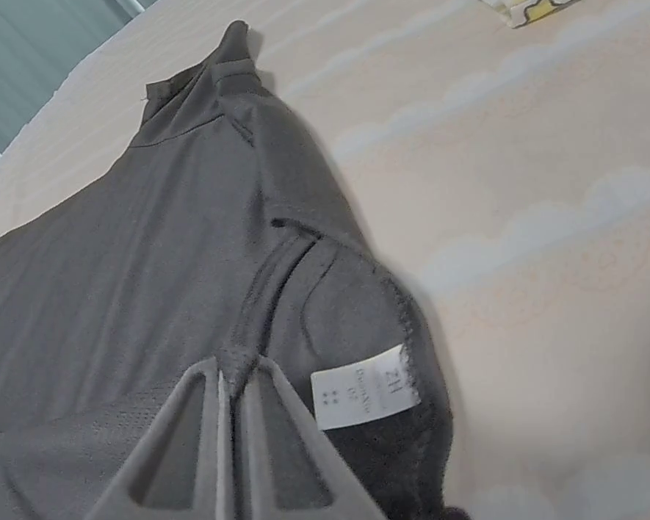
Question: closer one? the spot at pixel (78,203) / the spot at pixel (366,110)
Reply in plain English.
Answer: The spot at pixel (366,110), by the look of it.

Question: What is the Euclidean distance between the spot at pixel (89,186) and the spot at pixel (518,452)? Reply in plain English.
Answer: It comes to 14.5 inches.

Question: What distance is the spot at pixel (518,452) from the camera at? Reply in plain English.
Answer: The depth is 3.9 inches.

